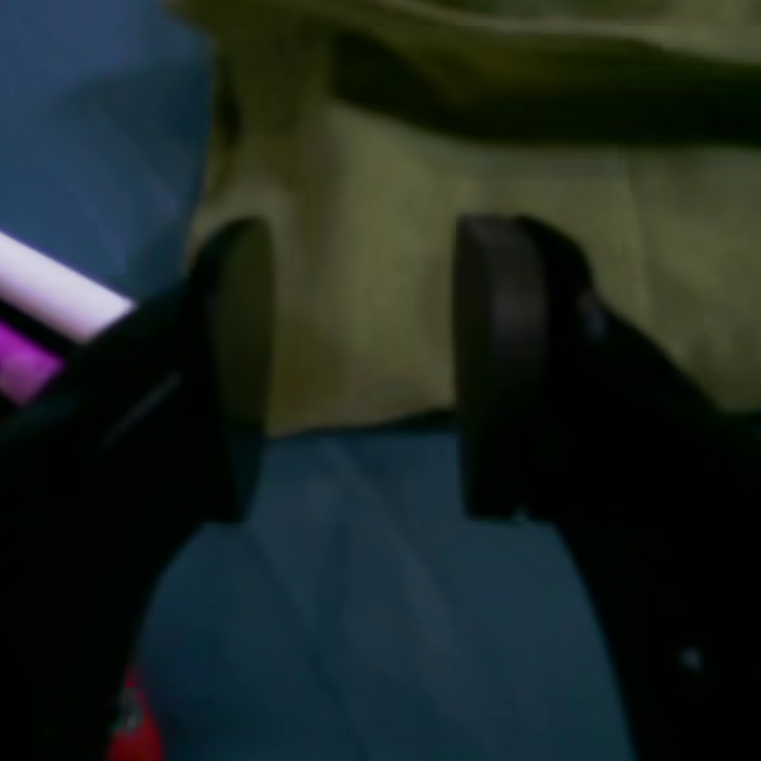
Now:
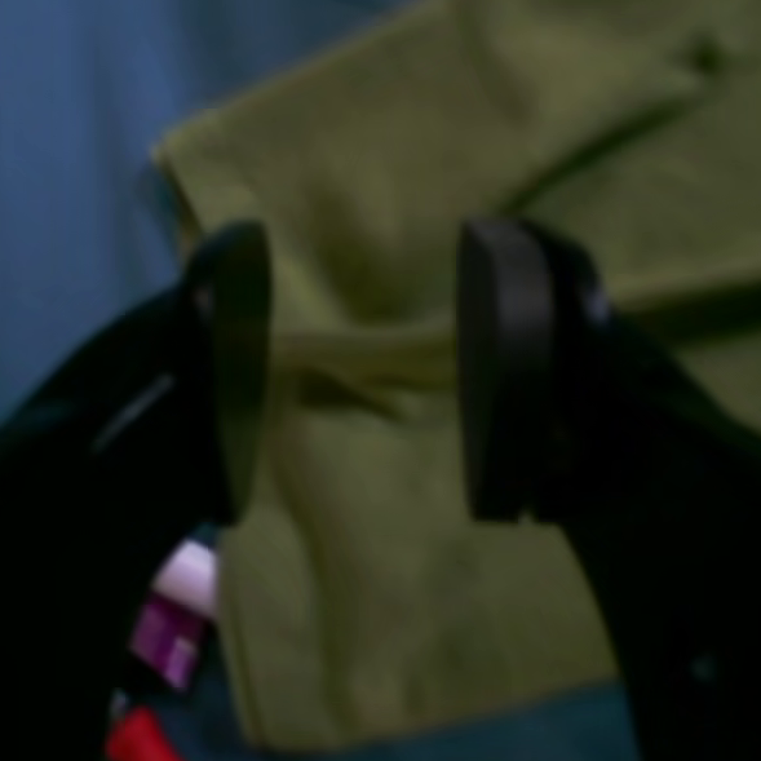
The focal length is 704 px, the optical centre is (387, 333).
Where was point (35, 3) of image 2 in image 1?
out of view
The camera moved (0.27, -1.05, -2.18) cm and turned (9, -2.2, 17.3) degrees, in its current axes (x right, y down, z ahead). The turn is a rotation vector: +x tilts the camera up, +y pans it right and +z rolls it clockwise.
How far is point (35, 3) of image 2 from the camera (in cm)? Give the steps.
Match in image 1: out of view, so can't triangulate
Depth by eye ≈ 27.4 cm
